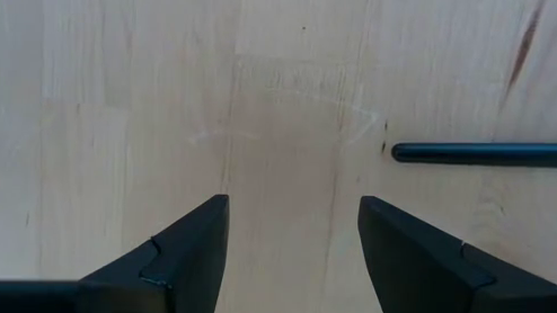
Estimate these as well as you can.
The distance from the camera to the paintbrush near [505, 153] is 12.4 cm.
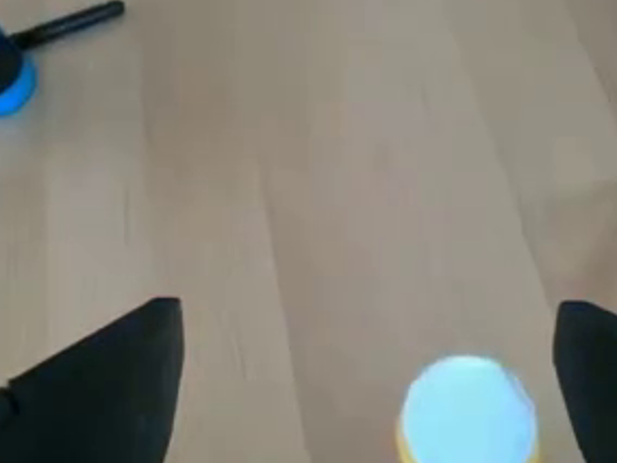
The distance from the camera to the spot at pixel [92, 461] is 7.4 cm.
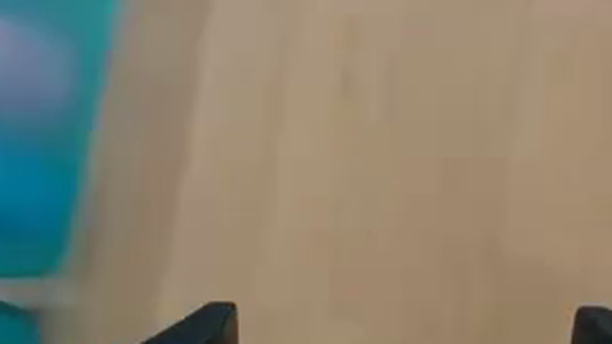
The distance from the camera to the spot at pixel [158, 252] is 30.4 cm.
